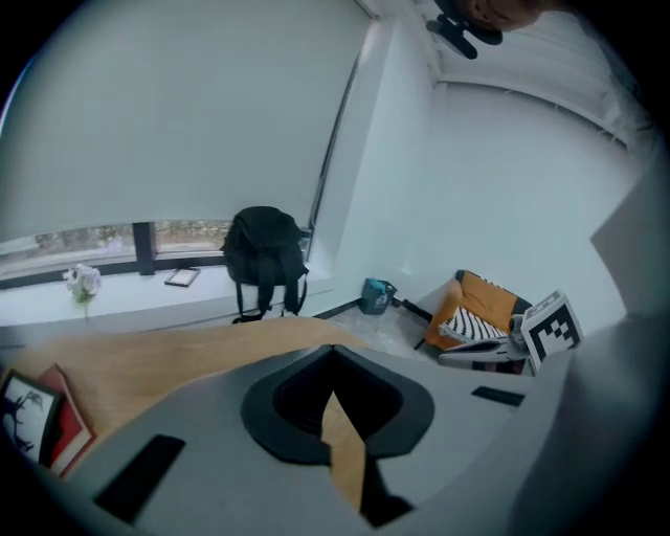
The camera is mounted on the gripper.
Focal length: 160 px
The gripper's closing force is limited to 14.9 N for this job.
Is the camera closer to the bin @ (377, 296) than to the surface at (384, 177)?

No.

how far away is the surface at (447, 247) from the camera in this shot
Give it in inches. Leave out the unit.

50.7

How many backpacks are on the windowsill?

There is one backpack on the windowsill.

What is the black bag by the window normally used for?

Carrying belongings

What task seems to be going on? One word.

Reaching

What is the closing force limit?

14.9 N

what depth is the surface at (437, 255) at
Give it in inches. Leave out the unit.

53.7

